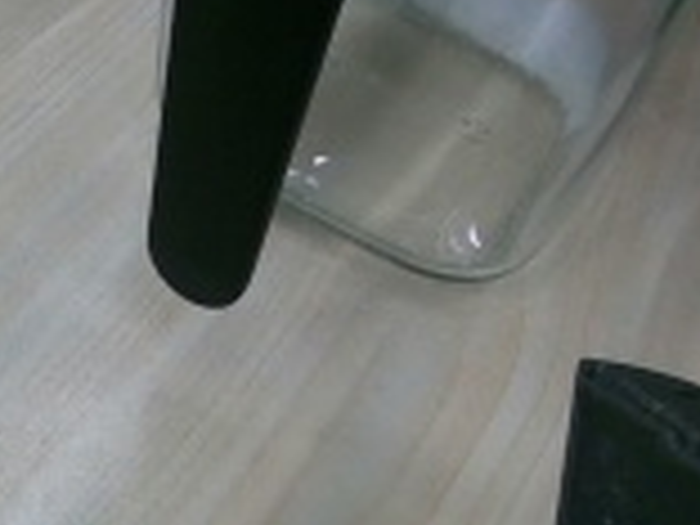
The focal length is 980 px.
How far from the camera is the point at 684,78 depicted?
0.707 ft

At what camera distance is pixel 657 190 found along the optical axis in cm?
19.3

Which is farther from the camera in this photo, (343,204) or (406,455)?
(343,204)

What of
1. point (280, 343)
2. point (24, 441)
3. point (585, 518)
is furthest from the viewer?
point (280, 343)

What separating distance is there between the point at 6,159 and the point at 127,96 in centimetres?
2.7

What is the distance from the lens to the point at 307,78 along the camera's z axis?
0.356 ft

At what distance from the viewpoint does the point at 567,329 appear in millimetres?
168

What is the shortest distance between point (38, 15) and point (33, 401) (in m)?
0.089

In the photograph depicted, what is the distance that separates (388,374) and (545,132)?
67 mm

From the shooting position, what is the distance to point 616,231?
0.185m

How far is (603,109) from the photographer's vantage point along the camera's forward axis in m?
0.202

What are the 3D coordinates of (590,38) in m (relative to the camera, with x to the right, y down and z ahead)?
(0.047, -0.045, 0.217)

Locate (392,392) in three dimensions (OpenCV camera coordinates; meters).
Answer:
(0.006, 0.020, 0.153)

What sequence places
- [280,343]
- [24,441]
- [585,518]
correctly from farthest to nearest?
1. [280,343]
2. [24,441]
3. [585,518]

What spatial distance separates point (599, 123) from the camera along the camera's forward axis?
201 millimetres

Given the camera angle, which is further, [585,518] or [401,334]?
[401,334]

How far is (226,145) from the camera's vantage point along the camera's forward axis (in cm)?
11.4

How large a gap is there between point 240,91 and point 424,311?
6.5cm

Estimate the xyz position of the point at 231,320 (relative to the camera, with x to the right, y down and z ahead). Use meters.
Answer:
(-0.019, 0.009, 0.155)

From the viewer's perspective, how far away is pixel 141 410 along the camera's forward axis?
14.1 centimetres

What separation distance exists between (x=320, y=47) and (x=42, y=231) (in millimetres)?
72

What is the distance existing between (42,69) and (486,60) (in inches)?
3.46
